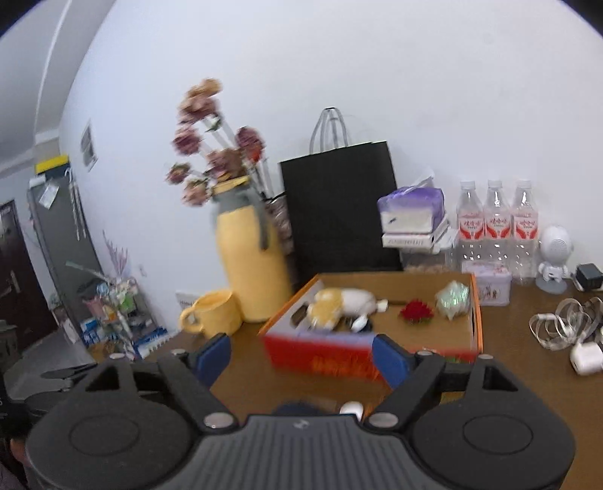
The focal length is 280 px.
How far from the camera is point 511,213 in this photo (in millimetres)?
443

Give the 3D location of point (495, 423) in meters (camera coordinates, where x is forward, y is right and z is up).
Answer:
(0.047, 0.045, -0.036)

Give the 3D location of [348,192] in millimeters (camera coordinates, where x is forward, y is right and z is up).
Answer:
(550, 90, 157)

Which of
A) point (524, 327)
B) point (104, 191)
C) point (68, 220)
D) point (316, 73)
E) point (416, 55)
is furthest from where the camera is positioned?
point (68, 220)

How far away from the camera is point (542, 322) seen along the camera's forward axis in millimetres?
343

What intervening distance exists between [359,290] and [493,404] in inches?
20.05

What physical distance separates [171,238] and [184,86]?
68.2 centimetres

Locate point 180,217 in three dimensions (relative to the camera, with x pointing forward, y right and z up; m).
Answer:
(1.085, -0.517, 0.219)

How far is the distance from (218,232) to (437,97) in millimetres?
545

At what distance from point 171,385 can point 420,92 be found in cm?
62.7

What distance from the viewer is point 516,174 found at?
425mm

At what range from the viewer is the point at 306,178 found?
1.955 ft

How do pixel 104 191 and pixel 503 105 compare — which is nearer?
pixel 503 105

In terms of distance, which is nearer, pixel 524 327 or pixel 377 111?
pixel 524 327

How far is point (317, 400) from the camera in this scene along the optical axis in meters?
0.359

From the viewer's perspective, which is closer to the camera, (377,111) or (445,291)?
(445,291)

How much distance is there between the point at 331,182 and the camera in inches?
22.26

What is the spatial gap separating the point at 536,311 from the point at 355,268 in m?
0.395

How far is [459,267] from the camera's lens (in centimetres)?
51.4

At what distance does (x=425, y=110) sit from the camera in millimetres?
475

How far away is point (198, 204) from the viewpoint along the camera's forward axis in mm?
662

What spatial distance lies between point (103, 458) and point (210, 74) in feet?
3.209

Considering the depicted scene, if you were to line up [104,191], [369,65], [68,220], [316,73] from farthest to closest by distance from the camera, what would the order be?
1. [68,220]
2. [104,191]
3. [316,73]
4. [369,65]
